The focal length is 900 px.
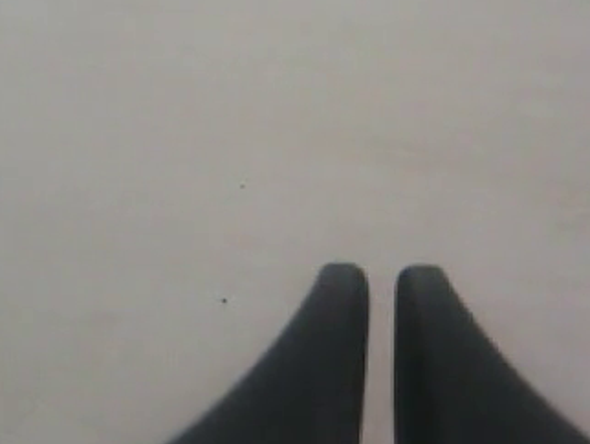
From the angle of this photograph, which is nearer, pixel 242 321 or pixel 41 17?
pixel 242 321

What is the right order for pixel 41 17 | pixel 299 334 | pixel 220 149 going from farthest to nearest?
pixel 41 17
pixel 220 149
pixel 299 334

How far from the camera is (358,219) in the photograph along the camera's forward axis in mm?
398

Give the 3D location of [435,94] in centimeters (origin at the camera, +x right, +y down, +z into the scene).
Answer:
(7.3, -6.7, 46.7)

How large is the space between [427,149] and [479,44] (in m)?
0.104

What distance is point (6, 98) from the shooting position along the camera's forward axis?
1.607 feet

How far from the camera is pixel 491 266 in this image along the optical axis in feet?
1.213

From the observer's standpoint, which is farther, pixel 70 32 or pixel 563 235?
pixel 70 32

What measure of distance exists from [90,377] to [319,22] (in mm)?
268

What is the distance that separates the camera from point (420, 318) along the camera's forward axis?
100mm

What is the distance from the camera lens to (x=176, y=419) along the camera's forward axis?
0.329 metres

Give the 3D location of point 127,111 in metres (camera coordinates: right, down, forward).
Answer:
(-0.086, -0.057, 0.474)

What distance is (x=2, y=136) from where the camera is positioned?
1.523 ft

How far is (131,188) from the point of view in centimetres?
42.6

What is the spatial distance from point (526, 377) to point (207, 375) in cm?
11.6

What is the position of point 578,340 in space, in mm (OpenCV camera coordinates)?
(106, 45, 338)

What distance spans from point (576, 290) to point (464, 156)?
96 mm

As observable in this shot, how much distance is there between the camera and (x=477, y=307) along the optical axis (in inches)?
13.95

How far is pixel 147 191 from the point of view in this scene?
0.423 meters

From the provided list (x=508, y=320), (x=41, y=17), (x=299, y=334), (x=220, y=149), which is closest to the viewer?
(x=299, y=334)

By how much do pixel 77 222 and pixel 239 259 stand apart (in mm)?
77

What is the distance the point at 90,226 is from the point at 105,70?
0.421ft

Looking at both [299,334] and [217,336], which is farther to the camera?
[217,336]
